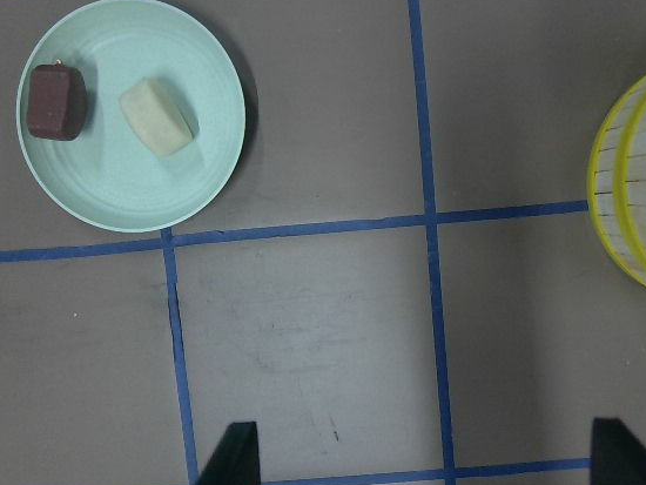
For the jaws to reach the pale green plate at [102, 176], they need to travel 26 cm left, 8 cm up and 34 cm forward.
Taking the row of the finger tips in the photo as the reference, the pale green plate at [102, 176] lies above it.
